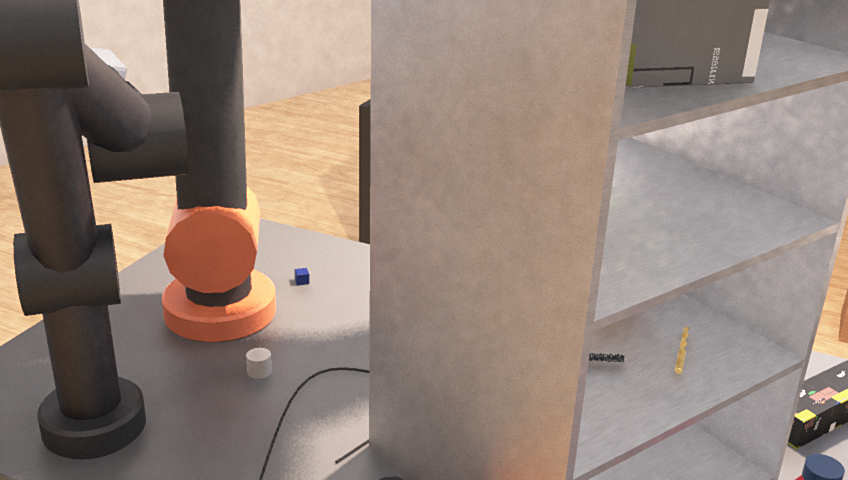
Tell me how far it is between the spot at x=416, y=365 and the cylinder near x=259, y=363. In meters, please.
0.279
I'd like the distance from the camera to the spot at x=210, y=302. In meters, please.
1.126
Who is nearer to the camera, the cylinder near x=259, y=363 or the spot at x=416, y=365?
spot at x=416, y=365
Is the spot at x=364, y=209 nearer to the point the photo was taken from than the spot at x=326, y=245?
No
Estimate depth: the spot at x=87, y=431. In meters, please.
0.913
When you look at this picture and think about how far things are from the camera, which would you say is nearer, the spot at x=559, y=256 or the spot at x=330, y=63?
spot at x=559, y=256
